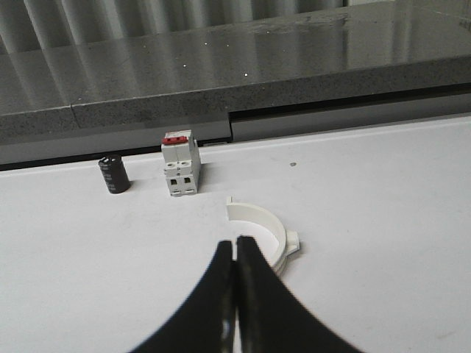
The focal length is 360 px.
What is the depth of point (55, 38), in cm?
109.1
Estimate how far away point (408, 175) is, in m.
0.443
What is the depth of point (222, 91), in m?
0.531
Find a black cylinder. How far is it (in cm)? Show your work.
Pixel: (112, 165)
Edge pixels: (108, 156), (121, 192)
Apparent size = √((121 − 108)² + (192 − 156)²) = 38 px
Real size ≈ 5.2 cm
Depth = focal length × real size / apparent size = 360 × 5.2 / 38 = 49.3 cm
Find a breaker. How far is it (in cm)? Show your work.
Pixel: (180, 151)
Edge pixels: (177, 132), (186, 194)
Apparent size = √((186 − 177)² + (194 − 132)²) = 63 px
Real size ≈ 8.2 cm
Depth = focal length × real size / apparent size = 360 × 8.2 / 63 = 46.9 cm
